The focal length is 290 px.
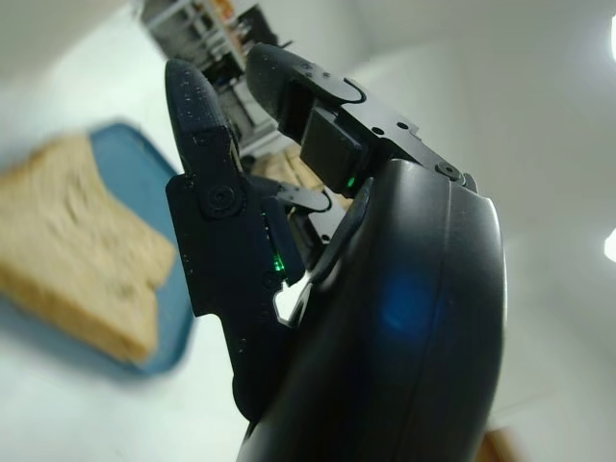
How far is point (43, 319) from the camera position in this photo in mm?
160

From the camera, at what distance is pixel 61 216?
0.615 feet

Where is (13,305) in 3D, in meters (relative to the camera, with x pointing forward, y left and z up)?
(0.148, 0.150, -0.041)

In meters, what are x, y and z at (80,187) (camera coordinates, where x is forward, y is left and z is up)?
(0.212, 0.162, 0.030)

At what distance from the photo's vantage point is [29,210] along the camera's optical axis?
0.554 ft

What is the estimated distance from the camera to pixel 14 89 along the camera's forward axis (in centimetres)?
20.3

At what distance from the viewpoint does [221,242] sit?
0.237 feet

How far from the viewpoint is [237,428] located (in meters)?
0.266

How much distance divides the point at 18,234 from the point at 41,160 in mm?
64

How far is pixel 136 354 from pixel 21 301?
7.5 centimetres

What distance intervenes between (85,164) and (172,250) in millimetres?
103

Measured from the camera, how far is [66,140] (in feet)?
0.723

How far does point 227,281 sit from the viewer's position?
0.071 m

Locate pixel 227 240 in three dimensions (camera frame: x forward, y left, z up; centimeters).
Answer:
(7.2, 1.8, -0.3)

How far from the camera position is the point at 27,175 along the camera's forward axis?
17.8 cm
